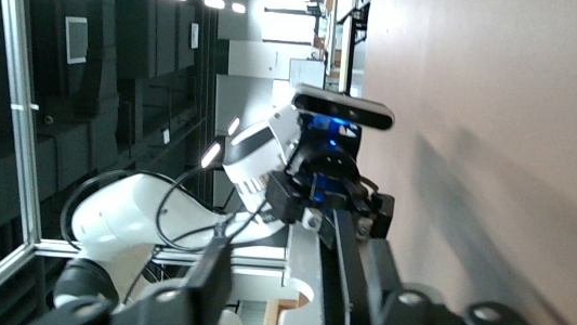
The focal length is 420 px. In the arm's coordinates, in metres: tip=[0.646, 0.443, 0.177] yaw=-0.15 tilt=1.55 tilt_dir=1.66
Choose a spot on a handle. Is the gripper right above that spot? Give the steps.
Handle: at (349, 269)
Spot straight below the gripper: (301, 259)
Error right in the picture ≈ -0.021 m (measured in the arm's xy plane; from this camera angle, the point appears right of the landing spot)
Error up in the picture ≈ 0.020 m (measured in the arm's xy plane; from this camera angle, the point appears below the landing spot)
Picture right, in the arm's axes = (cos(yaw), sin(yaw)) = (cos(-0.15), sin(-0.15)) = (0.989, -0.149)
Picture up, in the arm's axes = (-sin(yaw), cos(yaw)) = (0.149, 0.989)
Move = error right · picture right + error up · picture up = -0.021 · (0.989, -0.149) + 0.020 · (0.149, 0.989) = (-0.018, 0.023) m
Goal = tip + move = (0.646, 0.443) + (-0.018, 0.023) = (0.628, 0.466) m
Length of the move = √((-0.018)² + 0.023²) = 0.029 m
Lined up (within 0.02 m)? 0.029 ≥ 0.02, so no
